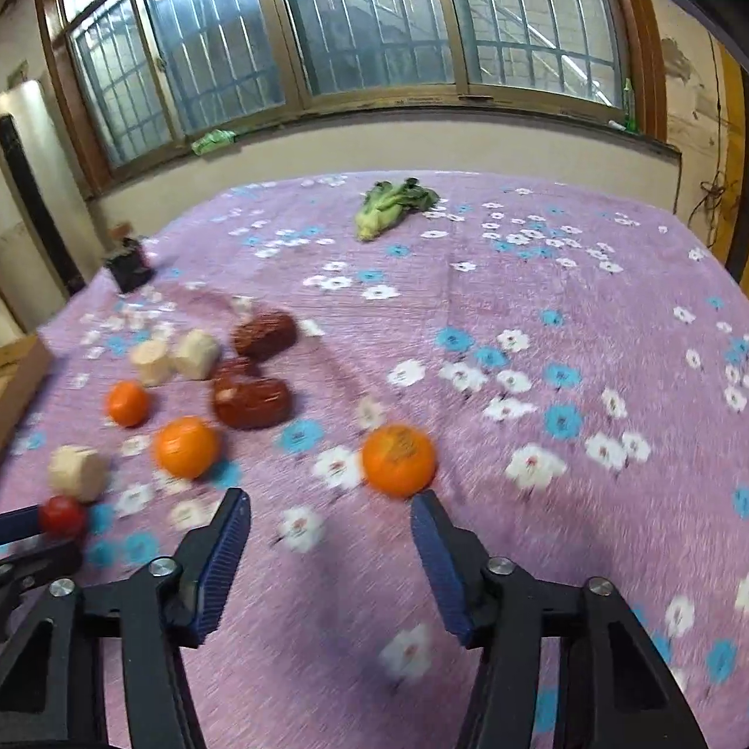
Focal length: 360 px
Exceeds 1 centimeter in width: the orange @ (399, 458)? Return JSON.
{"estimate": true}
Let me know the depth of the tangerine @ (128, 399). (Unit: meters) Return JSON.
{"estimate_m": 0.215}
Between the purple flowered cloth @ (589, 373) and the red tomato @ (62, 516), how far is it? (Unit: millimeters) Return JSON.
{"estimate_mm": 319}
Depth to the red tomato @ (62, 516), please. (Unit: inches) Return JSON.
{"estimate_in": 6.2}
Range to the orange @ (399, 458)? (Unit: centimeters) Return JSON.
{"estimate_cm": 14.4}
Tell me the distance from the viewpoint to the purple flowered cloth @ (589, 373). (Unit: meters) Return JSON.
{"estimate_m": 0.178}
